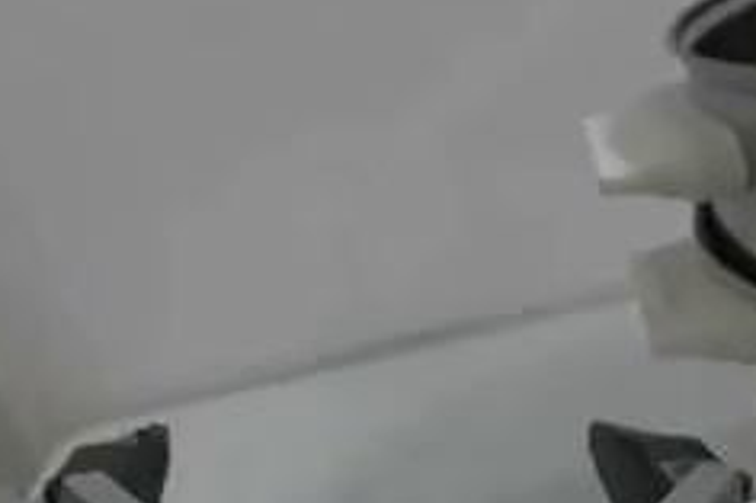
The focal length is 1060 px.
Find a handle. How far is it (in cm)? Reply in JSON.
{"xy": [661, 145], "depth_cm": 34.3}
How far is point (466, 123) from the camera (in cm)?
68.8
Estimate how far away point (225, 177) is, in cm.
71.1
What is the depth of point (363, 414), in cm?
65.4
